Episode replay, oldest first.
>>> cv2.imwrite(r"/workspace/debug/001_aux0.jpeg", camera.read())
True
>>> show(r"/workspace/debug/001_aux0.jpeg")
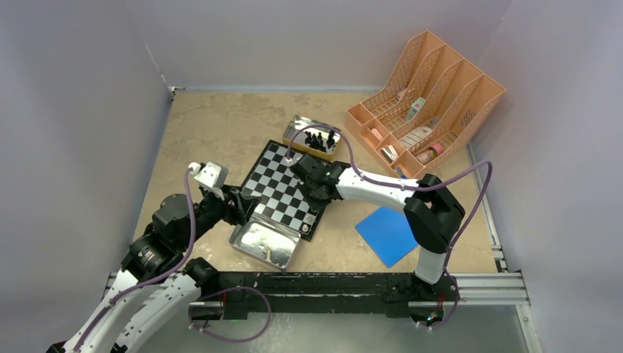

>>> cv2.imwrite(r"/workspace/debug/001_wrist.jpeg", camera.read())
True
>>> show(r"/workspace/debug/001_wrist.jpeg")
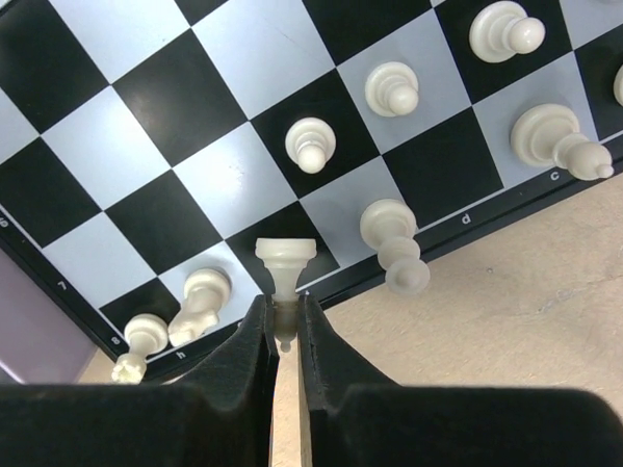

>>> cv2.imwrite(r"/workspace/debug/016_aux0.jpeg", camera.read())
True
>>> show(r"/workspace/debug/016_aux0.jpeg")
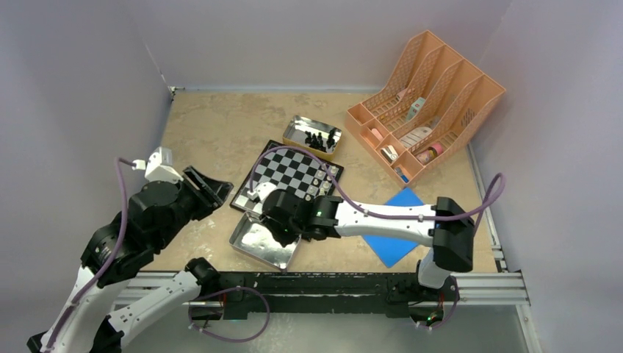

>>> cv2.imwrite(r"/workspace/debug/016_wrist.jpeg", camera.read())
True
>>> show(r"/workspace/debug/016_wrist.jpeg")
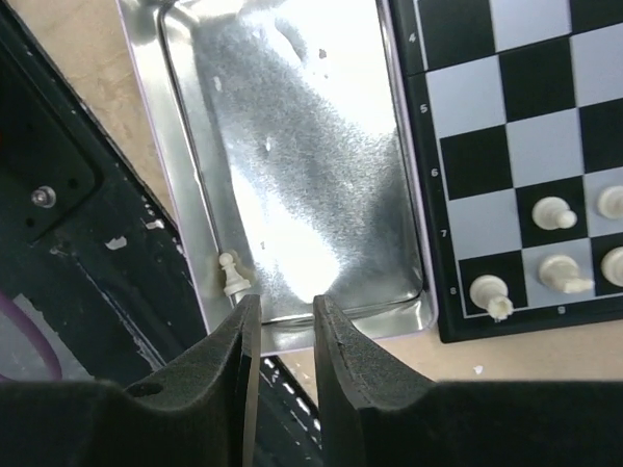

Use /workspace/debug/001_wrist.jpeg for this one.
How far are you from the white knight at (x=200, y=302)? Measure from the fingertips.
0.03 m
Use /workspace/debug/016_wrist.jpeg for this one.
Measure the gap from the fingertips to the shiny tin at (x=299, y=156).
0.12 m
